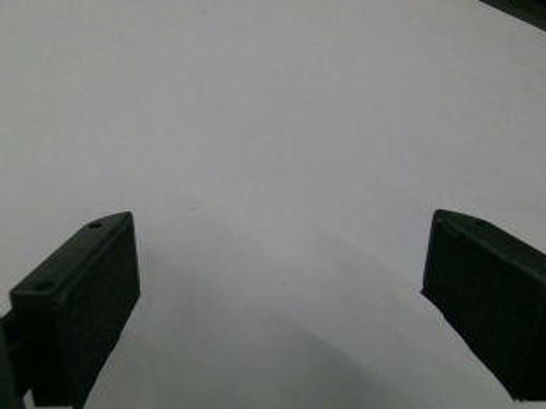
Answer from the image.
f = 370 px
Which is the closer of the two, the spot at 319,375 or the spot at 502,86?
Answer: The spot at 319,375.
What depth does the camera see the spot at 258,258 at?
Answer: 13.7cm.
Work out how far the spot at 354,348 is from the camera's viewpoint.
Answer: 12.7cm.
